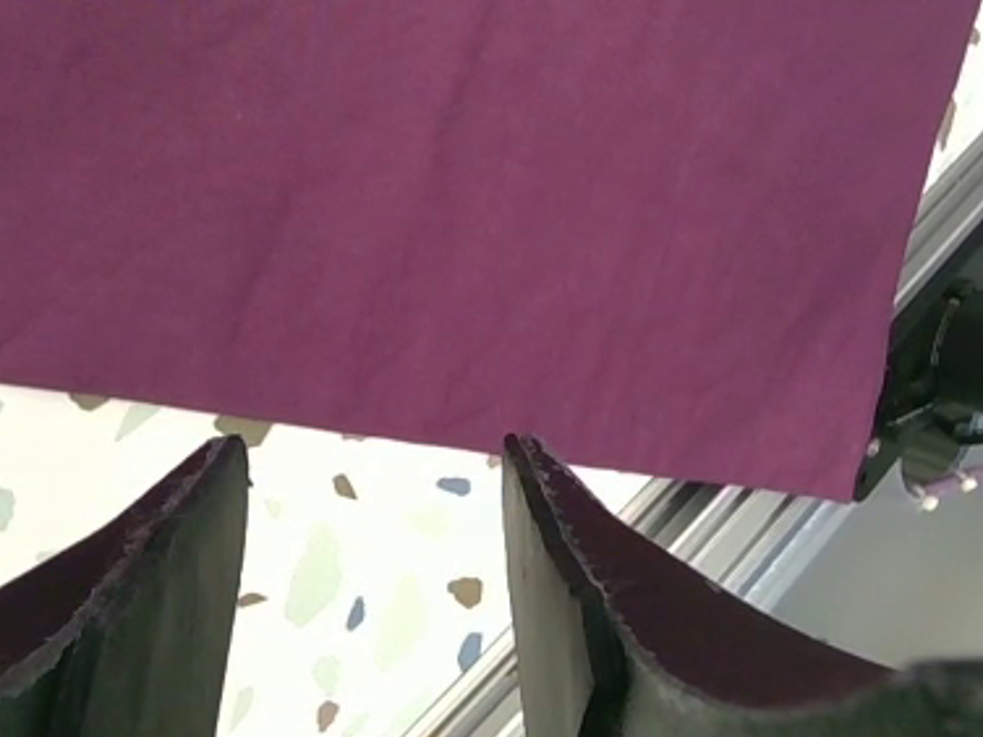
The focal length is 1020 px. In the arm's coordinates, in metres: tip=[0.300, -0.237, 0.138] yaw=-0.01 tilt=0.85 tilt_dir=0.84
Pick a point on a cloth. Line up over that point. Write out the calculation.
Cloth: at (301, 32)
Going straight down, the gripper lands at: (78, 276)
Error right in the picture ≈ 0.062 m
Error up in the picture ≈ 0.057 m
Picture right, in the arm's axes = (cos(yaw), sin(yaw)) = (cos(-0.01), sin(-0.01)) = (1.000, -0.010)
Picture up, in the arm's axes = (-sin(yaw), cos(yaw)) = (0.010, 1.000)
Move = error right × picture right + error up × picture up = 0.062 × (1.000, -0.010) + 0.057 × (0.010, 1.000) = (0.063, 0.056) m
Target = tip + move = (0.300, -0.237) + (0.063, 0.056) = (0.363, -0.181) m
Length of the move = √(0.063² + 0.056²) = 0.084 m
Lined up before moving (within 0.02 m)? 0.084 ≥ 0.02, so no
